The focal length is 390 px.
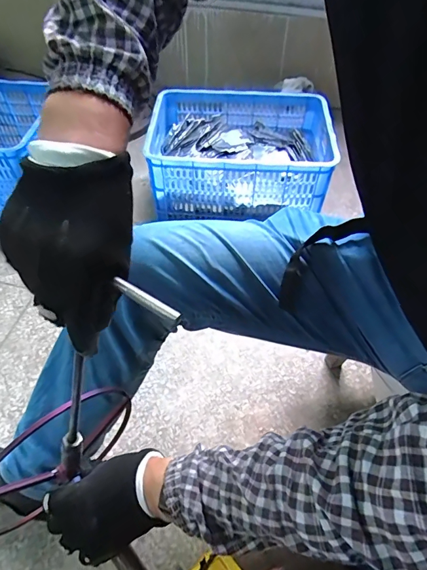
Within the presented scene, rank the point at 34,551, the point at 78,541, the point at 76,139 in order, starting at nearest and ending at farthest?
1. the point at 76,139
2. the point at 78,541
3. the point at 34,551

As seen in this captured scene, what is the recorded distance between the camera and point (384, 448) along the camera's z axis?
26.3 centimetres

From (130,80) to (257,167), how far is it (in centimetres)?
62.0

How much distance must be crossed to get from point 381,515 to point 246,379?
59.9cm

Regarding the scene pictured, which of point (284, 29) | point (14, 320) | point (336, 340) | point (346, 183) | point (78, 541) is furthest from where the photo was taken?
point (284, 29)

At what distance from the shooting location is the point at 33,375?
32.89 inches

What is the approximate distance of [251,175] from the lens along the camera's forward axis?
3.022 feet

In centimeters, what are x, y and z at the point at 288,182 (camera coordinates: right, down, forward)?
(17.8, -24.3, 92.2)

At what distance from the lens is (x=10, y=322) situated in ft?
2.978

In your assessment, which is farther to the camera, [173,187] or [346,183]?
[346,183]

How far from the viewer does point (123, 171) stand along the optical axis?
29.3 centimetres

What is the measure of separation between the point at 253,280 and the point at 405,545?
325mm

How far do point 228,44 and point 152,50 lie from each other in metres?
1.060

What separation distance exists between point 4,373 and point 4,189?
1.573 ft

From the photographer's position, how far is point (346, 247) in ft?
1.549

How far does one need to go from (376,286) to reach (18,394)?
733 mm

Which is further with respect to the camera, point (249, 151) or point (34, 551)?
point (249, 151)

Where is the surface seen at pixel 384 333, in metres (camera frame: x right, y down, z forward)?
(0.200, 0.057, 0.456)

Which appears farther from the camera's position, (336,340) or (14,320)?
(14,320)

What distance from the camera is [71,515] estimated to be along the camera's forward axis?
41.2cm

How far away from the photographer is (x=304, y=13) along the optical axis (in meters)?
1.193

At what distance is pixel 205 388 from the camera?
82.5 cm

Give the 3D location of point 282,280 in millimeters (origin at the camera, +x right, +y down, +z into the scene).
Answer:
(89, -6, 499)
